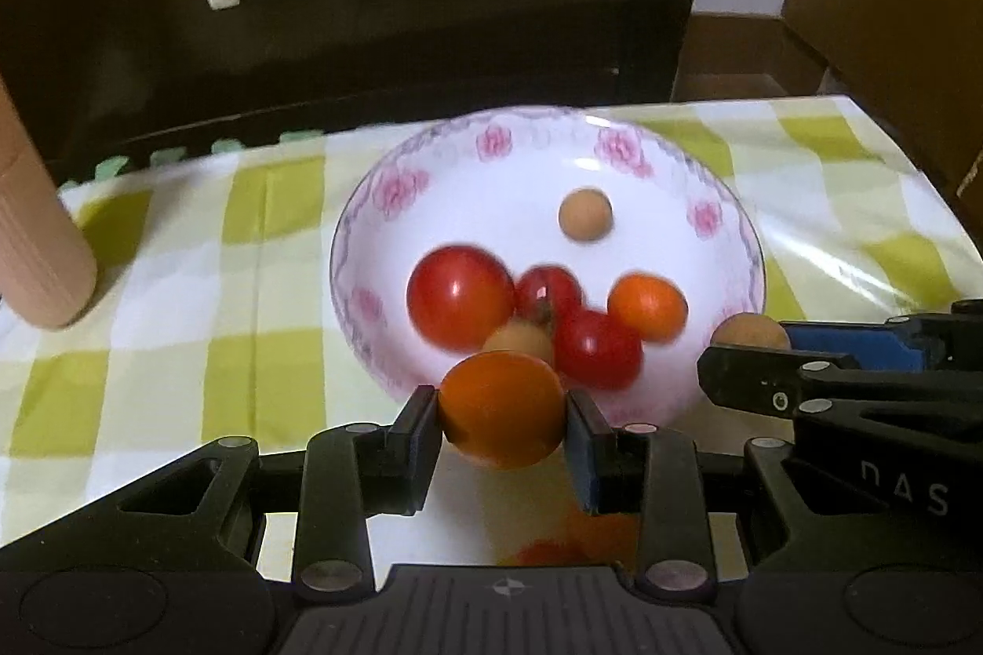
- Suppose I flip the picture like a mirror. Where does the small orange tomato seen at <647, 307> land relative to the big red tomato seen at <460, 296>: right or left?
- Left.
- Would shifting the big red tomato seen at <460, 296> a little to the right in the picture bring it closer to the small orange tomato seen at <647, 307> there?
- Yes.
